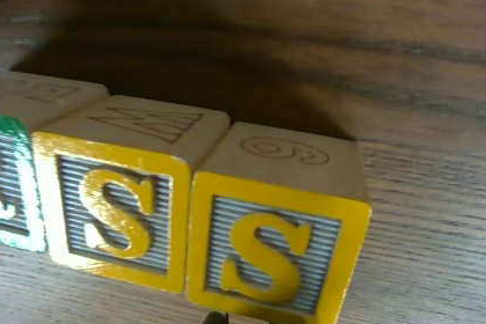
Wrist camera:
(1) The yellow-topped cube at pixel 282,210: how wide? Roughly is fine. Use a full sentence.
Solution: A gripper closing on the yellow-topped cube at pixel 282,210 needs an opening of about 1 inch.
